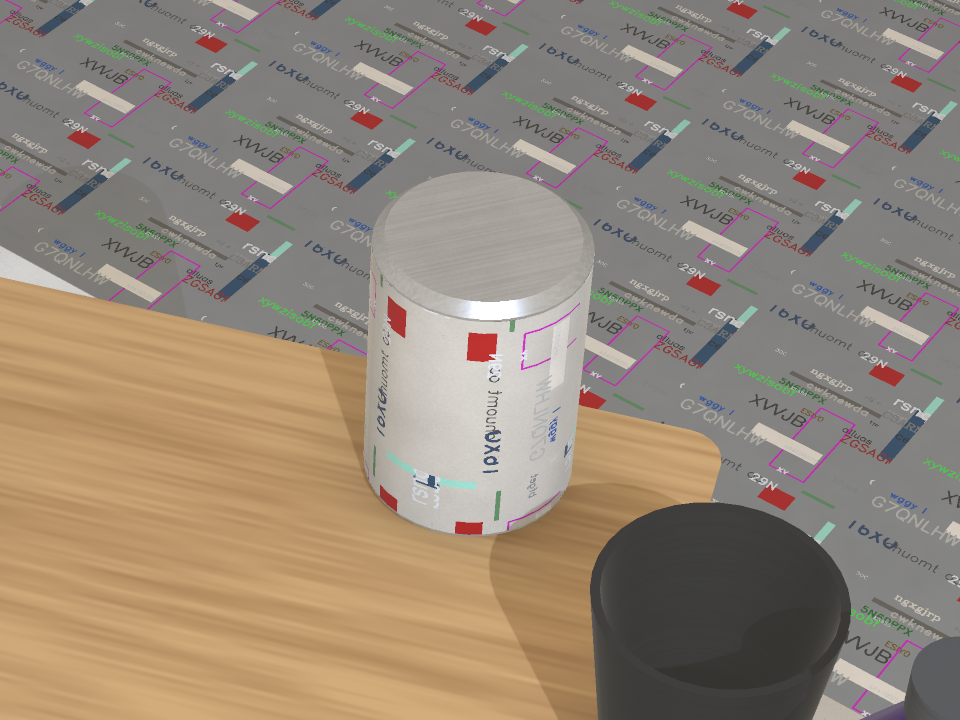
Does the surface at x=445, y=89 appear deeper in the image than the surface at x=749, y=621? Answer yes or no.
Answer:
yes
Find the difference in distance from the camera, the surface at x=597, y=372 versus the surface at x=814, y=563. Reply in plain English.
Answer:
152.6 centimetres behind.
Tell me the distance from the camera to the surface at x=583, y=383. Reply in plain English.
Answer:
Looks like 239.5 centimetres.
Tell me the distance from the viewpoint to the surface at x=705, y=578. Reply in plain English.
Answer:
Roughly 90.5 centimetres from the viewpoint.
